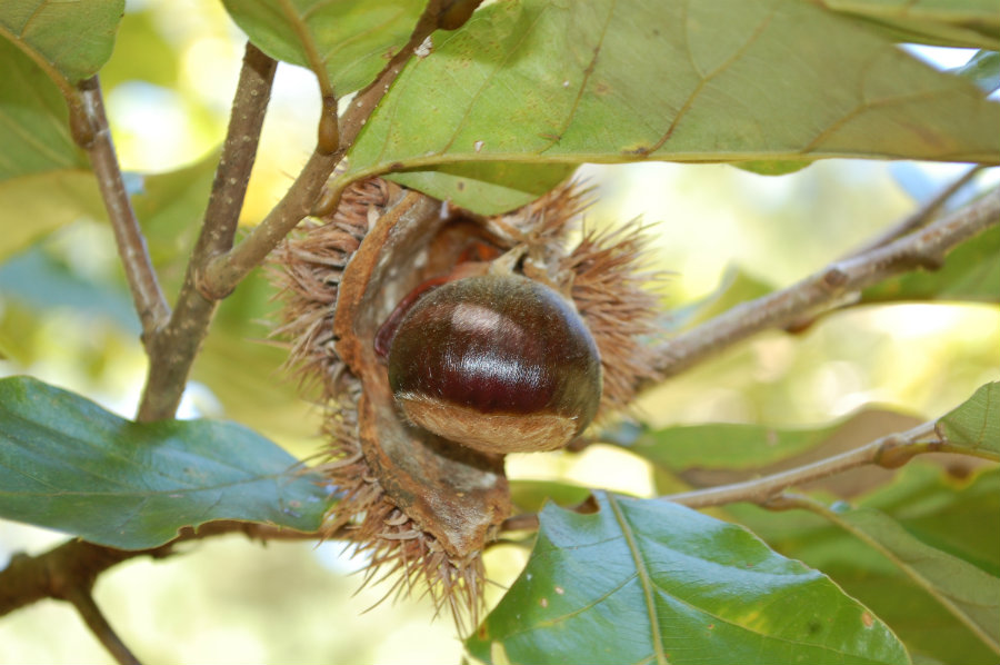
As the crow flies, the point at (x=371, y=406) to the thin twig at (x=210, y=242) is 1 inch.
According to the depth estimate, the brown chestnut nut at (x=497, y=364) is 5 inches from the camera.
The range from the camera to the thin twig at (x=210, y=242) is 6 inches.
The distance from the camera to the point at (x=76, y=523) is 5 inches.
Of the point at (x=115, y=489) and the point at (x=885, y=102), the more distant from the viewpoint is the point at (x=115, y=489).
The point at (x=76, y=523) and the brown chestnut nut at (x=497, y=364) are 2 inches apart.
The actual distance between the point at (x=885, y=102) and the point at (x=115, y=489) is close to 3 inches.
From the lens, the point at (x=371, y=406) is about 6 inches away.
